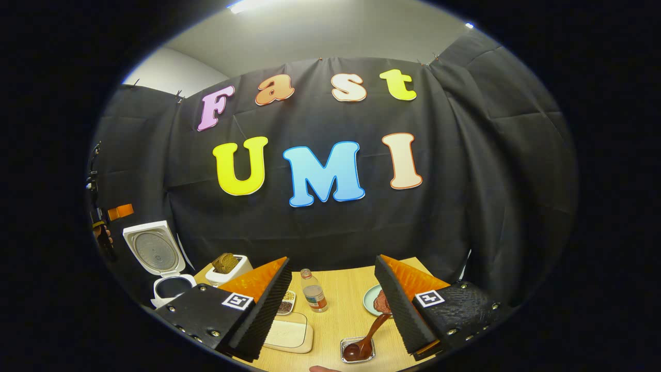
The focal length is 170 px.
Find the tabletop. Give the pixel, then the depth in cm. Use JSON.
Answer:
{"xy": [341, 294], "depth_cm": 51.6}

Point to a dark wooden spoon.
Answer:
(364, 341)

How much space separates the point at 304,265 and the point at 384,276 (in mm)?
793

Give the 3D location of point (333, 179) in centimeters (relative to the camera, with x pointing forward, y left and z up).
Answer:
(78.6, -0.9, 5.3)

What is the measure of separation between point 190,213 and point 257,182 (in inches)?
21.48

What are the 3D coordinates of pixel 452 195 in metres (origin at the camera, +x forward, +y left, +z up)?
(0.724, -0.650, -0.040)

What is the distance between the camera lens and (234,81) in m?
0.750

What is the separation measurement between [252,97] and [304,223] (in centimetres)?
87.3

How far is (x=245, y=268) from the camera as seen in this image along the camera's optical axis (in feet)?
1.777

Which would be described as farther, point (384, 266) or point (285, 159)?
point (285, 159)

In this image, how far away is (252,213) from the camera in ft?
2.555

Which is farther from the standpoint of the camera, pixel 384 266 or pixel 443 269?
pixel 443 269

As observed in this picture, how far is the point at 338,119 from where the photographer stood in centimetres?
79.1

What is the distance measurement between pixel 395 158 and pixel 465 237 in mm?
654

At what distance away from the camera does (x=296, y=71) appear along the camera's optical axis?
2.582ft

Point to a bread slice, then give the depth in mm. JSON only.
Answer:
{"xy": [227, 268], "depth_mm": 472}

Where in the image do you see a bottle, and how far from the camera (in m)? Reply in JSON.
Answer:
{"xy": [312, 292], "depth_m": 0.403}

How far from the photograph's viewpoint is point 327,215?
2.575 ft

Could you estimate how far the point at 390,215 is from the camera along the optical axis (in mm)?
782

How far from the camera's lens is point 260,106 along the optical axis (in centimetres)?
76.6

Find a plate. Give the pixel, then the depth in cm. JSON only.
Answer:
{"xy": [370, 300], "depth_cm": 44.4}
